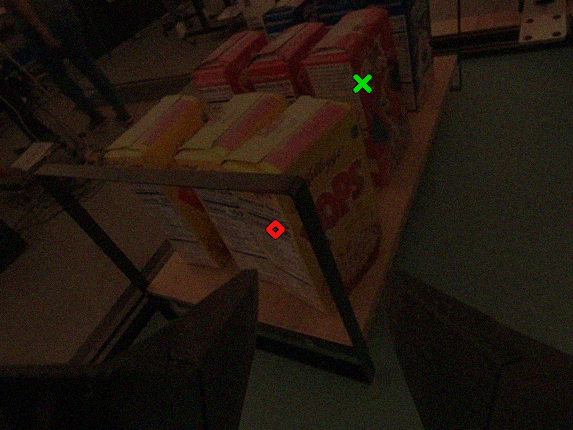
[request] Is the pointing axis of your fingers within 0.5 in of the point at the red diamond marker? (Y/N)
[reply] N
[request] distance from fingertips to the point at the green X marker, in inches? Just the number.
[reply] 8.4
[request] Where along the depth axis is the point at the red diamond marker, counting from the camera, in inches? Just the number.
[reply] 8.5
